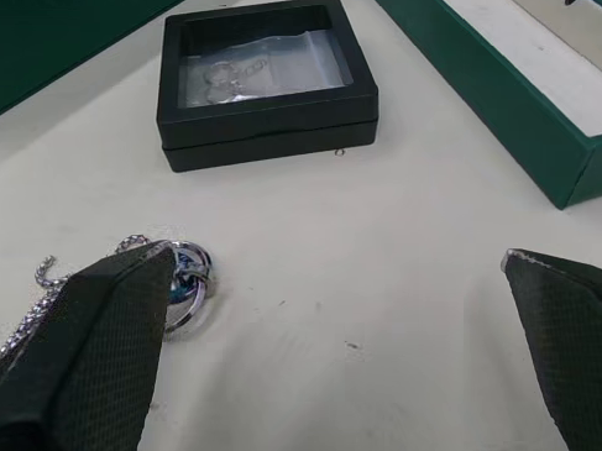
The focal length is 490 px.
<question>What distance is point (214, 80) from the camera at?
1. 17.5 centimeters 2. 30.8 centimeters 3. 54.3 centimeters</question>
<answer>1.</answer>
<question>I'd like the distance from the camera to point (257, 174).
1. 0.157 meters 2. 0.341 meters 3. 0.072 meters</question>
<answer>1.</answer>
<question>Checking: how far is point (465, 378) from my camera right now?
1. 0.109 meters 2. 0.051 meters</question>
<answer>1.</answer>
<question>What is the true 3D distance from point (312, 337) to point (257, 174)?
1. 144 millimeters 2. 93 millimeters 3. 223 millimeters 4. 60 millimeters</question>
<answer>4.</answer>
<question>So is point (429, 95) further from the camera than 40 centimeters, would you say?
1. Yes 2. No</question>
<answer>2.</answer>
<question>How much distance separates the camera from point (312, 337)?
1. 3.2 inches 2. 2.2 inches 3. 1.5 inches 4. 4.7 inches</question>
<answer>4.</answer>
